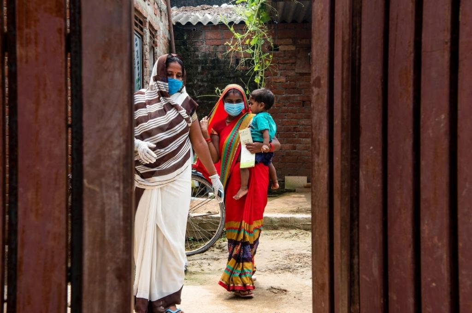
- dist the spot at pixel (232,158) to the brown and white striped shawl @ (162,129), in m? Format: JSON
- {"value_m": 0.79}
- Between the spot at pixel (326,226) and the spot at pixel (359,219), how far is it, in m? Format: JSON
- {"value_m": 0.13}
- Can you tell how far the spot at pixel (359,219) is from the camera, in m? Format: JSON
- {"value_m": 2.85}
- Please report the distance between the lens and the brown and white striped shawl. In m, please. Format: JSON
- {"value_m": 4.57}
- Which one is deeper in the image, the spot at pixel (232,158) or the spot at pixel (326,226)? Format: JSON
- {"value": "spot at pixel (232,158)"}
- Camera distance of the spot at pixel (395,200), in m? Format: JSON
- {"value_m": 2.78}
